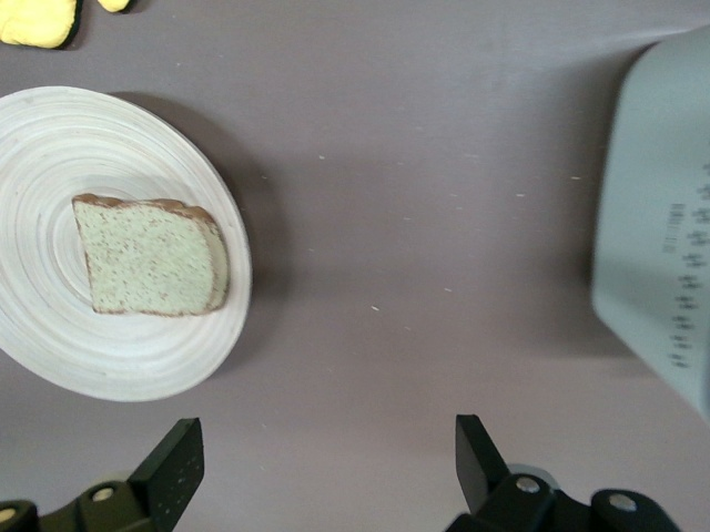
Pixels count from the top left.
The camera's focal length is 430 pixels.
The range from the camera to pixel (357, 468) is 49.0 cm.
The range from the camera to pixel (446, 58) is 35.3 cm.
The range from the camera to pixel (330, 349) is 44.5 cm.
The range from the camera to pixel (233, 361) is 46.1 cm.
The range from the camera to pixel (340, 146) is 38.2 cm.
